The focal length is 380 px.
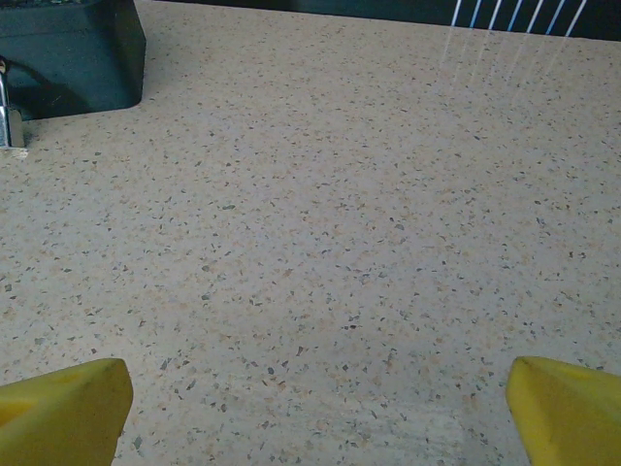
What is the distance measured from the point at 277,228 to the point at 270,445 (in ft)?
0.37

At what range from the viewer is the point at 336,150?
26.2cm

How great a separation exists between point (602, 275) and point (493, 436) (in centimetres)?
11.3

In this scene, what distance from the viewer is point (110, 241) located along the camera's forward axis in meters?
0.21

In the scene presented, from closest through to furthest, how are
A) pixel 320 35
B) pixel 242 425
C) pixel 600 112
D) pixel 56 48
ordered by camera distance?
pixel 242 425 → pixel 56 48 → pixel 600 112 → pixel 320 35

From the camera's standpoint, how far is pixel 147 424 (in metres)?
0.15

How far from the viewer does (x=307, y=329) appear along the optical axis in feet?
0.59

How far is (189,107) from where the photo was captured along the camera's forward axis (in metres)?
0.29

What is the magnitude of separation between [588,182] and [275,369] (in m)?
0.23

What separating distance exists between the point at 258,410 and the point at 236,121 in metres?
0.20

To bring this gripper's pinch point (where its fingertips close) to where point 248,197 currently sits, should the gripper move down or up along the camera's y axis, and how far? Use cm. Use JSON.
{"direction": "up", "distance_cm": 5.9}

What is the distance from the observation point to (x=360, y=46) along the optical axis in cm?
35.7

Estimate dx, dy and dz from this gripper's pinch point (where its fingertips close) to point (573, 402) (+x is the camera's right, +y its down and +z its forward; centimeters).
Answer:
(4.8, -0.3, -2.2)

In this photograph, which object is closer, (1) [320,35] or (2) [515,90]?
(2) [515,90]

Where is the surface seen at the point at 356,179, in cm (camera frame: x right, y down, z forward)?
(2.9, -3.7, 24.5)

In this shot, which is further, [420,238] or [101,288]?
[420,238]

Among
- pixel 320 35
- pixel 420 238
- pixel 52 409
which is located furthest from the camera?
pixel 320 35

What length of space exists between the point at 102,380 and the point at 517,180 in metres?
0.25

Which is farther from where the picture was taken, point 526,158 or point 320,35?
point 320,35

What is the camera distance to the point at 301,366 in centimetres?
17.0

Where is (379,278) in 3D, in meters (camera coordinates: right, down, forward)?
(0.036, 0.022, 0.199)

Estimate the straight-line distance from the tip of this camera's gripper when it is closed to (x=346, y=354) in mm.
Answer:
84

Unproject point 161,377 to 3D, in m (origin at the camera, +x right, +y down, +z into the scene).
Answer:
(-0.066, 0.062, 0.167)

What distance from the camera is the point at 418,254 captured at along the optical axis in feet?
0.69

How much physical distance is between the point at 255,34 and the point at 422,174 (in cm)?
23.7

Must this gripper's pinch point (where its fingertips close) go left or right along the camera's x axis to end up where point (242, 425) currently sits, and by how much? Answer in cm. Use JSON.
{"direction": "left", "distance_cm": 3.0}

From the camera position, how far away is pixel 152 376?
6.57 inches
